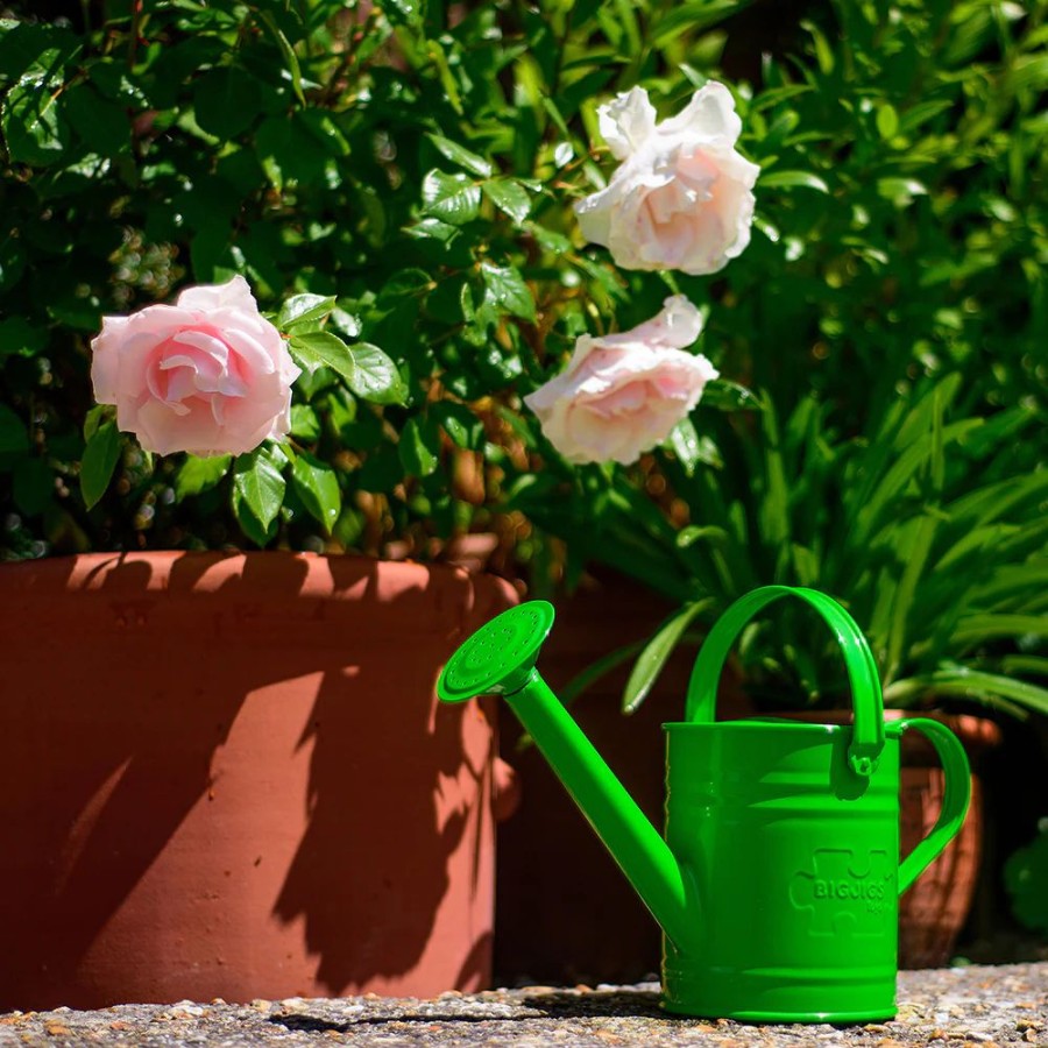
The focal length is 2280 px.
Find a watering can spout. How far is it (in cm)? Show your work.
Position in the image: (574, 762)
Endpoints: (483, 629), (696, 947)
Size in the image = √((696 − 483)² + (947 − 629)²) = 383 px
Physical size ≈ 18.0 cm
Depth = focal length × physical size ÷ size in the image = 2280 × 18.0 ÷ 383 = 107.2 cm
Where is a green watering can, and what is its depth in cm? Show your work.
Position in the image: (745, 823)
Endpoints: (494, 618), (894, 949)
Size in the image = √((894 − 494)² + (949 − 618)²) = 519 px
Physical size ≈ 24.5 cm
Depth = focal length × physical size ÷ size in the image = 2280 × 24.5 ÷ 519 = 107.6 cm
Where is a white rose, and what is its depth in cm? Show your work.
Position in the image: (624, 388)
Endpoints: (550, 441), (701, 327)
Size in the image = √((701 − 550)² + (441 − 327)²) = 189 px
Physical size ≈ 9.8 cm
Depth = focal length × physical size ÷ size in the image = 2280 × 9.8 ÷ 189 = 118.2 cm
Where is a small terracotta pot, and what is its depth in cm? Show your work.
Position in the image: (960, 856)
Endpoints: (929, 965), (950, 716)
Size in the image = √((950 − 929)² + (965 − 716)²) = 250 px
Physical size ≈ 14.4 cm
Depth = focal length × physical size ÷ size in the image = 2280 × 14.4 ÷ 250 = 131.3 cm
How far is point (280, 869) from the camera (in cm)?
112.1
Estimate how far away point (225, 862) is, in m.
1.110
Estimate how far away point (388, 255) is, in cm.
125.1
